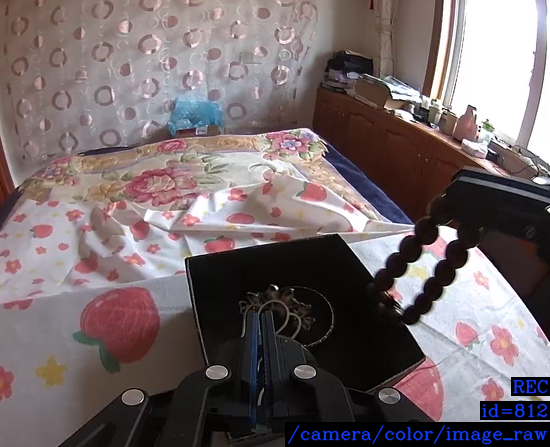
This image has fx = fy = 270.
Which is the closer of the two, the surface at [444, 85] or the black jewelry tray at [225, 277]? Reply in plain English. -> The black jewelry tray at [225, 277], I think.
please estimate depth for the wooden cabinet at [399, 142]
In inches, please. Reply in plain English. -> It's roughly 55.6 inches from the lens.
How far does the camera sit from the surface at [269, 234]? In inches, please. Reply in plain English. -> Looks like 27.9 inches.
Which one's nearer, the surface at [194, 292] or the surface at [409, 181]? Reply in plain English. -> I'd say the surface at [194, 292].
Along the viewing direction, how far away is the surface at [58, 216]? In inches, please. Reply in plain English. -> Roughly 25.8 inches.
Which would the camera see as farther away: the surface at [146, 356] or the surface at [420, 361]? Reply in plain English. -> The farther one is the surface at [146, 356].
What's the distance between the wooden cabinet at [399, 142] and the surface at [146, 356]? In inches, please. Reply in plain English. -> Estimated: 63.2 inches.
